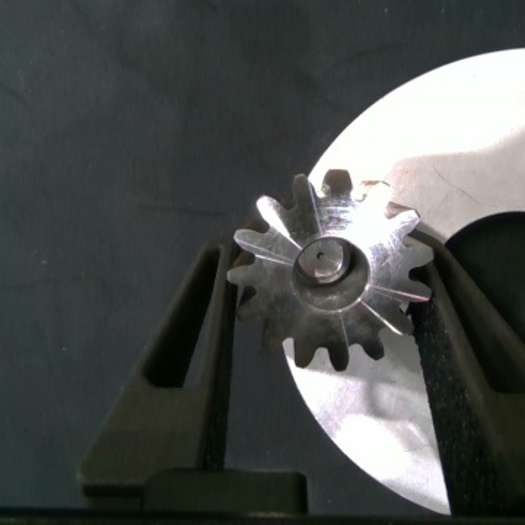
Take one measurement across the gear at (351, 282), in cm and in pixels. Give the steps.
Real span: about 4.3 cm
Edges: (256, 202), (409, 331)
Span in the image = sqrt((409 - 256)^2 + (331 - 202)^2) = 200 px
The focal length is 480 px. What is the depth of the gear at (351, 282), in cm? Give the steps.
Depth = focal length * real span / span in the image = 480 * 4.3 / 200 = 10.3 cm
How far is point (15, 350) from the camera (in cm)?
17.5
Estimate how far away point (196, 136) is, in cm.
15.0
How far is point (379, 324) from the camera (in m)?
0.102
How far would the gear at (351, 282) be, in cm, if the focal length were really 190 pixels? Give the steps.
Depth = focal length * real span / span in the image = 190 * 4.3 / 200 = 4.1 cm
